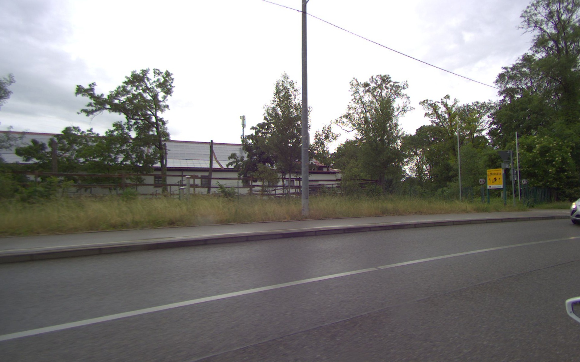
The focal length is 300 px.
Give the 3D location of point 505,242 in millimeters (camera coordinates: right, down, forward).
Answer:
(5353, 1448, 7476)

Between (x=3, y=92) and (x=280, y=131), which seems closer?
(x=3, y=92)

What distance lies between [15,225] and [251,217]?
21.3ft

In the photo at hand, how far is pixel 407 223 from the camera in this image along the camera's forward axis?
9.99 metres

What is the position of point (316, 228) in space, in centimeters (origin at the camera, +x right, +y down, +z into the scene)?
(68, 122, 841)

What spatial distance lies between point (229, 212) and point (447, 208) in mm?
11821

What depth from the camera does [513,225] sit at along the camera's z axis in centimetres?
1069

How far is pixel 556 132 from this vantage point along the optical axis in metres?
25.4

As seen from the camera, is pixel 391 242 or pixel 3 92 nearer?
pixel 391 242

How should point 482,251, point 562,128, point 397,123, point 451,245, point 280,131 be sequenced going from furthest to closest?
point 562,128 > point 397,123 > point 280,131 > point 451,245 > point 482,251

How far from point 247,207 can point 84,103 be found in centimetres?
3483

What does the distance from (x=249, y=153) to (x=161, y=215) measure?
24.3 m

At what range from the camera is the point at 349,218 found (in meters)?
11.2

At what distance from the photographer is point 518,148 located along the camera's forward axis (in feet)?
83.1

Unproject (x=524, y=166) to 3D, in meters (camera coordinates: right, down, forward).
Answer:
(19.78, -1.40, 25.34)

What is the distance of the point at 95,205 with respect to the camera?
914 centimetres

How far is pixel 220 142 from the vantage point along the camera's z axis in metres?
63.7

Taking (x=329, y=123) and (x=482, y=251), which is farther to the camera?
(x=329, y=123)

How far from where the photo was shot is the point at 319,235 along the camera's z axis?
7937 millimetres

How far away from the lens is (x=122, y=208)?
9532 mm

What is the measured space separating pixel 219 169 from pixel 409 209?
124 ft

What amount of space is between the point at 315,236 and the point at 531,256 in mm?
4699

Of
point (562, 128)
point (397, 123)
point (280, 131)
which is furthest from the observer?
point (562, 128)
